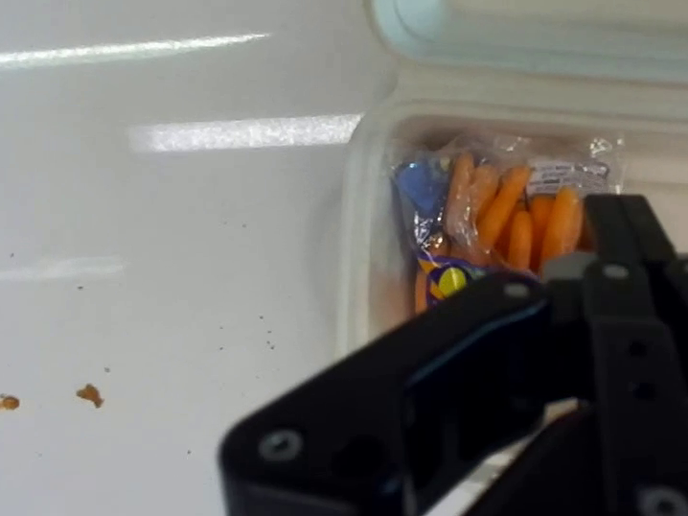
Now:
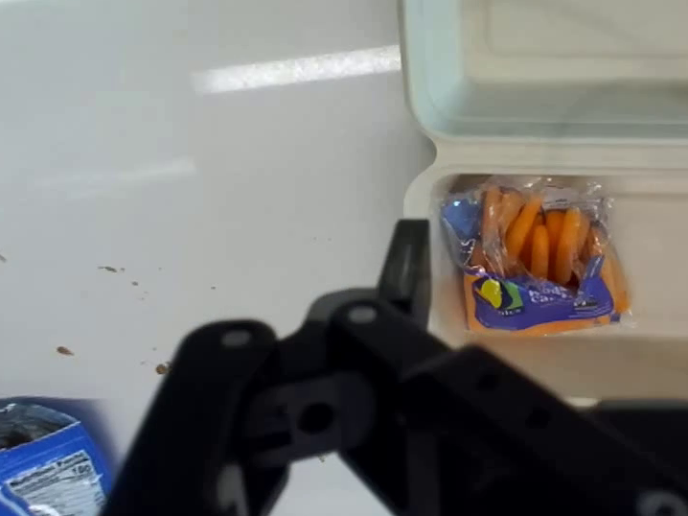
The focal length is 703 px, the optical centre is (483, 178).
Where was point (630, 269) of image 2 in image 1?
hidden
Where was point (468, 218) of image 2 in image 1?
[429, 189]
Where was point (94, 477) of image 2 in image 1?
out of view
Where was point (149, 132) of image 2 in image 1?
[24, 60]
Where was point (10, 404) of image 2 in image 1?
out of view
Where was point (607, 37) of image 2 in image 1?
out of view
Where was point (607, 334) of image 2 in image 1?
hidden
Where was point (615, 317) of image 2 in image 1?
hidden
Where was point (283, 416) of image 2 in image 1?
on the gripper
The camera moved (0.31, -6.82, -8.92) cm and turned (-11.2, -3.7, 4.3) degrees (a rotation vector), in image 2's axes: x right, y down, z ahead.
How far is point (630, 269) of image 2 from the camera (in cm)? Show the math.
Same point in image 1: hidden, so can't triangulate
Estimated depth ≈ 38.9 cm
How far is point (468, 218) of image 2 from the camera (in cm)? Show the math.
Same point in image 1: (429, 189)
Lens distortion: small
Without the rotation = (429, 189) rotated by (11.2, 3.7, -4.3) degrees = (470, 53)
Shift in y = 53 - 218 = -165 px
Pixels from centre = 53 - 178 = -125 px
Depth = (focal length · move down - pixels from centre · move ahead) / shift = (703 · (-6.82) - (-125) · (-8.92)) / (-165) = (-4794.46 - 1115) / (-165) = -5909.46 / (-165) = 35.8 cm
